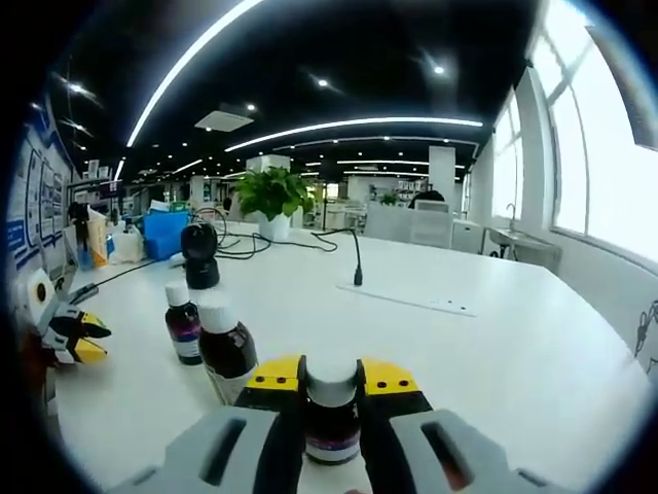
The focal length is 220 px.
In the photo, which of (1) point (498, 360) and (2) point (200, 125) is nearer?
(1) point (498, 360)

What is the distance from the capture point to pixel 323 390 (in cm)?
8.5

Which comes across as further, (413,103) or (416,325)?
(413,103)

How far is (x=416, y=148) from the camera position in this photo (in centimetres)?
484.1

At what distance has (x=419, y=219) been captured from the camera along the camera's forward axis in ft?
3.42

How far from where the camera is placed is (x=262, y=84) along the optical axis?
2.48 metres

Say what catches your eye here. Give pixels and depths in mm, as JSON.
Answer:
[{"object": "dark medicine bottle", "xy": [332, 412], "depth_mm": 87}]

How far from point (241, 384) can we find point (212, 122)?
4776 mm

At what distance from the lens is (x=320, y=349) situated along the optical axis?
261mm

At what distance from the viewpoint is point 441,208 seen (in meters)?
2.13

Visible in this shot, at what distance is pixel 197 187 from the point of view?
475.6 centimetres

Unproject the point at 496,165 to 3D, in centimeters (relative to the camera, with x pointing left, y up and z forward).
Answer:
(-286.2, 161.2, 296.7)

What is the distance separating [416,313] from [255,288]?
32.1 cm

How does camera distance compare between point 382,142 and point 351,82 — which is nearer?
point 351,82

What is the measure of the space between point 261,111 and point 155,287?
4225 mm

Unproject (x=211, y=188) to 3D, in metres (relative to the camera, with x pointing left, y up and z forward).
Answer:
(3.358, 1.701, 4.830)

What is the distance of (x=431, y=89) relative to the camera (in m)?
2.37

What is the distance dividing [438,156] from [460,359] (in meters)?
5.38
